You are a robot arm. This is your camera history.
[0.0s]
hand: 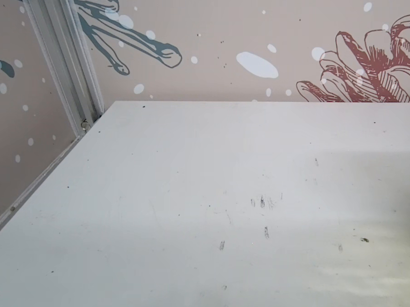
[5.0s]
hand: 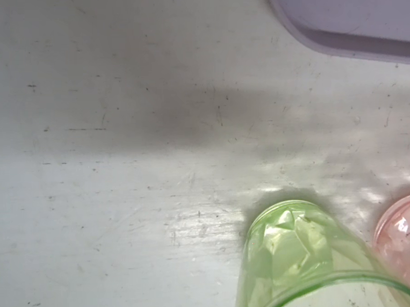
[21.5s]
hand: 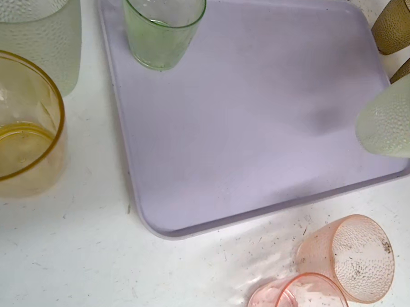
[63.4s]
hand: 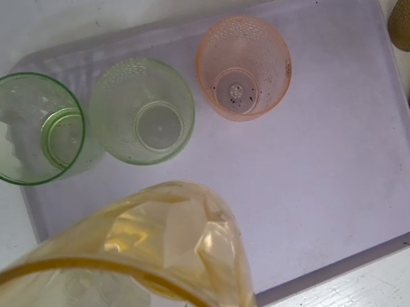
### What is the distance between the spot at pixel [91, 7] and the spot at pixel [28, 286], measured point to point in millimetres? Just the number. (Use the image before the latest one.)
261

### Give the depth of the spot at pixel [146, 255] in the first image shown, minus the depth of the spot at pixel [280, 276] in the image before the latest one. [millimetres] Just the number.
-51

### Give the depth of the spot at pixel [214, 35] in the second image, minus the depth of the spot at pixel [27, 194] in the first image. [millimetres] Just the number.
-287

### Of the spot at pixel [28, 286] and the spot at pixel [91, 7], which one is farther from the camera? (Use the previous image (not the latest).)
spot at pixel [91, 7]

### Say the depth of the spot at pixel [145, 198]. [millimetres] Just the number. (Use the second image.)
165

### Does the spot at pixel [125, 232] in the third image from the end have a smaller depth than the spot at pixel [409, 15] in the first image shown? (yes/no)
yes

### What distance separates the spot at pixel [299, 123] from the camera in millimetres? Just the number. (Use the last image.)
310

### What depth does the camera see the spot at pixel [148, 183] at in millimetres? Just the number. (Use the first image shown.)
337

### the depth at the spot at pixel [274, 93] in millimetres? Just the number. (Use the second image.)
147

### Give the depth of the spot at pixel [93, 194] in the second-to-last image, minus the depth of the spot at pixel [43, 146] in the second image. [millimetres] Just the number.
136

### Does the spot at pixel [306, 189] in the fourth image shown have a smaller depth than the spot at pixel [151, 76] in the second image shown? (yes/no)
no

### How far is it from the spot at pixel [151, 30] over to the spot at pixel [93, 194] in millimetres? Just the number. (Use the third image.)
145

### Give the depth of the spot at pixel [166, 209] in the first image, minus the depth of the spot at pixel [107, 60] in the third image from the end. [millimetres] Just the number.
153

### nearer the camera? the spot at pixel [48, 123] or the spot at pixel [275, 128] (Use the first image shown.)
spot at pixel [275, 128]

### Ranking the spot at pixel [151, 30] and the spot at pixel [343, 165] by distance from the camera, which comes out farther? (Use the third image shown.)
spot at pixel [343, 165]

